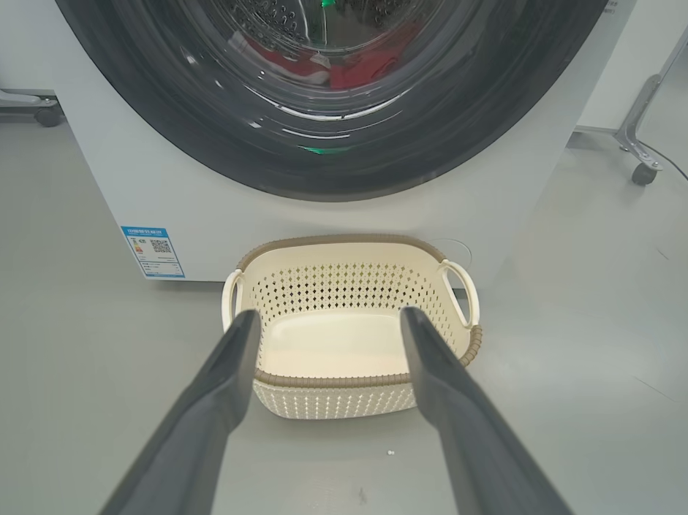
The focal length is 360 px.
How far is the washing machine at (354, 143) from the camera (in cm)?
39.9
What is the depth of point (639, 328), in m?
0.559
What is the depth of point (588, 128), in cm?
93.8
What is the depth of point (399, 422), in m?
0.437
